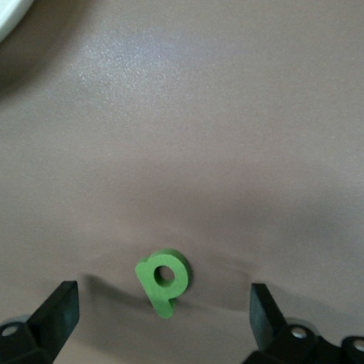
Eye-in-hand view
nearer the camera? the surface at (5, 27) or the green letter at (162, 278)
The surface at (5, 27).
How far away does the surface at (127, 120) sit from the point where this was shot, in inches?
5.7 inches.
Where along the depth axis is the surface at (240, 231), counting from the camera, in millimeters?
147 millimeters.
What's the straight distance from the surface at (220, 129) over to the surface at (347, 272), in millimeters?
96 millimeters.
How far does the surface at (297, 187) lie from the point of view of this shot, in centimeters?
14.2 centimeters.
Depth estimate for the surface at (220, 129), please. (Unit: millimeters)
142 millimeters.
